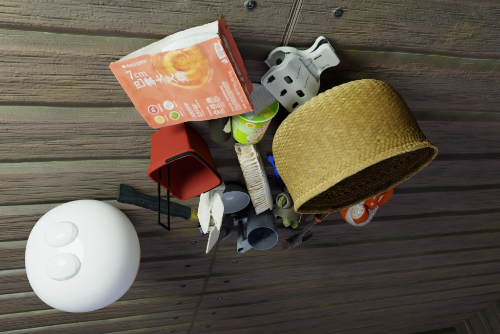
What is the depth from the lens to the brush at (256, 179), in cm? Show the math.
Opposite edges: (240, 143), (261, 213)
Actual size across the line of sight ≈ 18.2 cm
Size in pixels = sqrt((261 - 240)^2 + (213 - 143)^2) = 73 px
Focal length ≈ 450 px
Distance from the camera = focal length * actual size / size in pixels = 450 * 18.2 / 73 = 112.2 cm
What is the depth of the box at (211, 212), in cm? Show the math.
Opposite edges: (211, 189), (208, 252)
Actual size across the line of sight ≈ 15.2 cm
Size in pixels = sqrt((211 - 208)^2 + (252 - 189)^2) = 63 px
Distance from the camera = focal length * actual size / size in pixels = 450 * 15.2 / 63 = 108.6 cm
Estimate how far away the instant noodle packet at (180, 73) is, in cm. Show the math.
Opposite edges: (131, 102), (242, 59)
Actual size across the line of sight ≈ 21.6 cm
Size in pixels = sqrt((242 - 131)^2 + (102 - 59)^2) = 119 px
Distance from the camera = focal length * actual size / size in pixels = 450 * 21.6 / 119 = 81.7 cm
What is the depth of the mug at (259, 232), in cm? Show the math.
Opposite edges: (252, 205), (252, 248)
Actual size across the line of sight ≈ 11.9 cm
Size in pixels = 248 - 205 = 43 px
Distance from the camera = focal length * actual size / size in pixels = 450 * 11.9 / 43 = 124.5 cm
